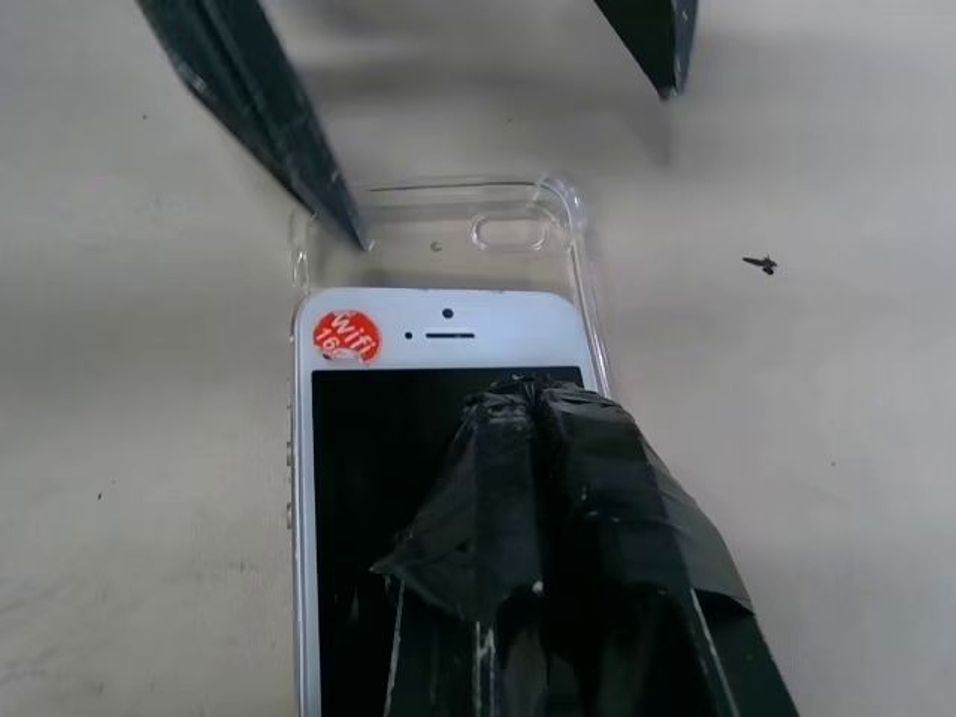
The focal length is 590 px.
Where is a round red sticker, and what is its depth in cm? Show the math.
Position in the image: (347, 333)
Endpoints: (312, 336), (381, 336)
Apparent size = 381 - 312 = 69 px
Actual size: about 1.2 cm
Distance = focal length * actual size / apparent size = 590 * 1.2 / 69 = 10.3 cm
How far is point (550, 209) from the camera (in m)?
0.127
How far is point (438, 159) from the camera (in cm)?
12.6
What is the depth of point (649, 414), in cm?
11.7
